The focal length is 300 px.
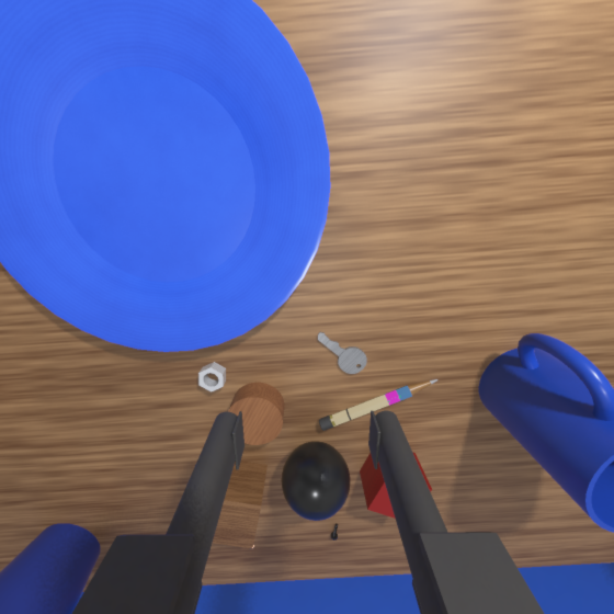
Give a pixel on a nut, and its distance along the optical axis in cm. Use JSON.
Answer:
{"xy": [209, 382], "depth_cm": 24.7}

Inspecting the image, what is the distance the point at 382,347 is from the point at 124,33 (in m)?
0.27

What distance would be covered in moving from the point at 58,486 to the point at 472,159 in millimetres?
450

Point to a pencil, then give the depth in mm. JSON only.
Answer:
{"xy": [372, 405], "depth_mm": 249}

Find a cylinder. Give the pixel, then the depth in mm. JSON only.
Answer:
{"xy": [259, 412], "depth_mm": 236}

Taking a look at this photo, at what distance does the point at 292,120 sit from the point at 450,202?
12.1cm

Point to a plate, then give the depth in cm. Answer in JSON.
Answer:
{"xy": [157, 166], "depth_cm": 20.0}

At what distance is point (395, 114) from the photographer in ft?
0.64

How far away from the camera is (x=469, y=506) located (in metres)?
0.29

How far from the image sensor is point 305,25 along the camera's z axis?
0.597ft

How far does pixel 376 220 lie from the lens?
21.5 centimetres

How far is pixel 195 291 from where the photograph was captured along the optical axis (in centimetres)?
22.2

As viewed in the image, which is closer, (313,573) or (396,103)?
(396,103)

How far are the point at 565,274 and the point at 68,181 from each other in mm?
366

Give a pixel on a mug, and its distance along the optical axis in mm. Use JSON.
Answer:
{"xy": [558, 417], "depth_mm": 181}

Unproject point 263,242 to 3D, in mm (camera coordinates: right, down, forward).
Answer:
(-31, -45, 211)

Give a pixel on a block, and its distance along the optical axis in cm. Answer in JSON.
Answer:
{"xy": [241, 506], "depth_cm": 23.8}

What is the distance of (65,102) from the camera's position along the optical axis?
18.9cm

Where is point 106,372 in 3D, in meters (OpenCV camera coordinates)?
(-0.168, 0.055, 0.249)

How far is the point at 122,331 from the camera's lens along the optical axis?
0.726 feet

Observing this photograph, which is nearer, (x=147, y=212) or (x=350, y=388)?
(x=147, y=212)

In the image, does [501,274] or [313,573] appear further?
[313,573]

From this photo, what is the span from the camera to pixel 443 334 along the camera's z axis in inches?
9.49
